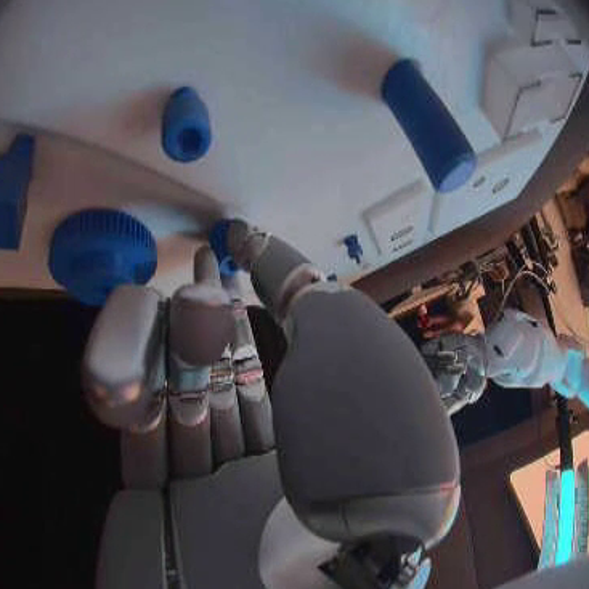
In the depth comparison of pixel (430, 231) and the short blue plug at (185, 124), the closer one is the short blue plug at (185, 124).
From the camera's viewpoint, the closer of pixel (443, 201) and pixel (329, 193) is pixel (329, 193).
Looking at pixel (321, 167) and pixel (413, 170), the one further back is pixel (413, 170).
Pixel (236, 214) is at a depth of 115 millimeters.
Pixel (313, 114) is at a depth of 71 millimeters.
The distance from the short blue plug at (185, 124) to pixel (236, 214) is 73 millimeters.
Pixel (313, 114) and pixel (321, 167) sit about 32 millimeters from each other.
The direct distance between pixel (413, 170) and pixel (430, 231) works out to 136 millimeters.
